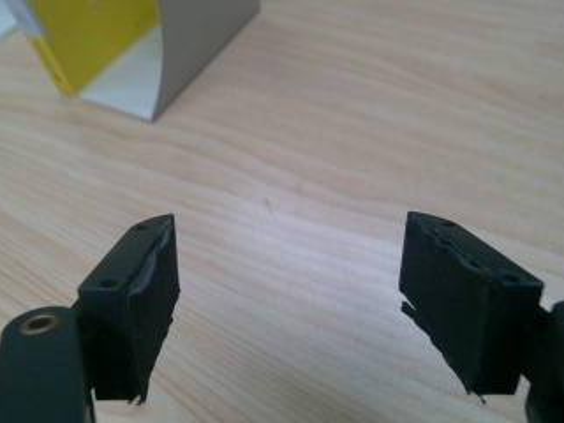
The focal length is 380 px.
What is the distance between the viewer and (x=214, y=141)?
212 millimetres

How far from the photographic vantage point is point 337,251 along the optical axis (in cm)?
17.3

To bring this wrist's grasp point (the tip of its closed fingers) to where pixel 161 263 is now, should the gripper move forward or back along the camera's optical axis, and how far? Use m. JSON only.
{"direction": "back", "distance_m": 0.031}

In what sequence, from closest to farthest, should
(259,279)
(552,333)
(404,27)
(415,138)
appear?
1. (552,333)
2. (259,279)
3. (415,138)
4. (404,27)

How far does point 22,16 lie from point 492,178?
258 millimetres

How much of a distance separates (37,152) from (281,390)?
0.185m

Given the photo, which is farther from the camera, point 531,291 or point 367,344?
point 367,344

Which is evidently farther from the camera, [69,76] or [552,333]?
[69,76]

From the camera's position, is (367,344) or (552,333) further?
(367,344)

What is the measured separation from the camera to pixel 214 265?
16.9 centimetres

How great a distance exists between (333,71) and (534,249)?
0.149 meters

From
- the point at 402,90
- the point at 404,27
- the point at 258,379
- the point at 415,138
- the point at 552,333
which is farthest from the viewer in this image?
the point at 404,27

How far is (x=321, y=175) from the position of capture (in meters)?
0.197

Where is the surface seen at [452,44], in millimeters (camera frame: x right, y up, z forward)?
(111, 110, 258)

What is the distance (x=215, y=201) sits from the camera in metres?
0.189

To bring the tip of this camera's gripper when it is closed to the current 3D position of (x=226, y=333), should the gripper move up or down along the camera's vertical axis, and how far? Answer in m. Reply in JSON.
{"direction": "down", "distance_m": 0.041}

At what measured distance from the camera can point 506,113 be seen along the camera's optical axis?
221mm

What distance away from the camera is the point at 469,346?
7.5 cm

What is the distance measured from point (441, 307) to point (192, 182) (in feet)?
0.467

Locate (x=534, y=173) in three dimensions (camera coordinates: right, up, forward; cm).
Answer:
(12.5, 1.9, 19.6)

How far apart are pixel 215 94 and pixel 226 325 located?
145mm

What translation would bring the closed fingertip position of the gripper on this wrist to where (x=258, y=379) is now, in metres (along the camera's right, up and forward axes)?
(-0.011, -0.055, 0.030)

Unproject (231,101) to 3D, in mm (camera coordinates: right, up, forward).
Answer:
(-31, 67, 231)

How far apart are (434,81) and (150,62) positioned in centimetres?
18.3

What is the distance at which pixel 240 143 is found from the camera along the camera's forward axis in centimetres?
21.1

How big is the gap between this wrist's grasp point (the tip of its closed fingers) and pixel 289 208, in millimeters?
74

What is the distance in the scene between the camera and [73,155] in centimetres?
20.8
